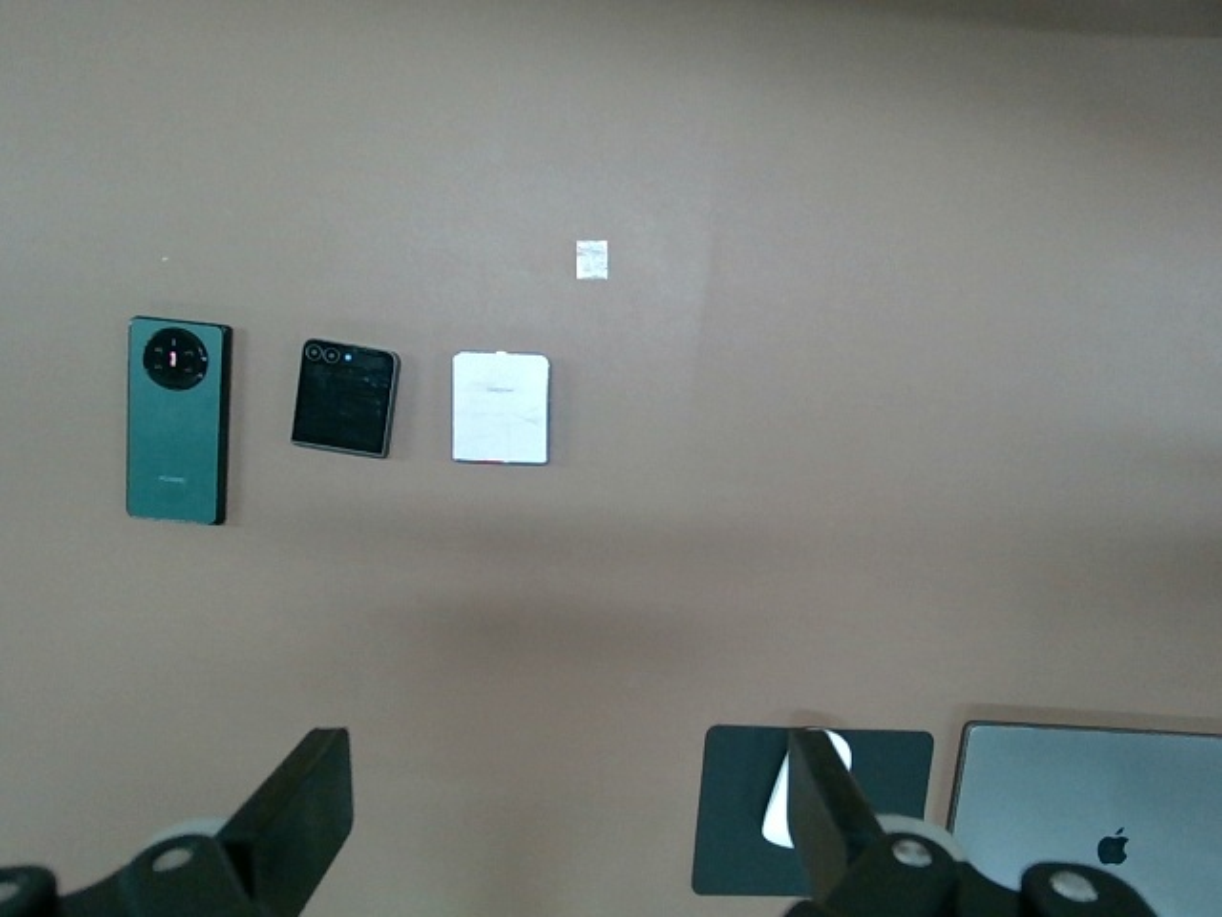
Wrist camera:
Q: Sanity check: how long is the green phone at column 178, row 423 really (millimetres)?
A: 156
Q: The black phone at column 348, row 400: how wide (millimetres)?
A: 76
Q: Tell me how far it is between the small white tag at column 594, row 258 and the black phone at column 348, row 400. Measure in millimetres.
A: 221
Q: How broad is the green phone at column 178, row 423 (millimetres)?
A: 75
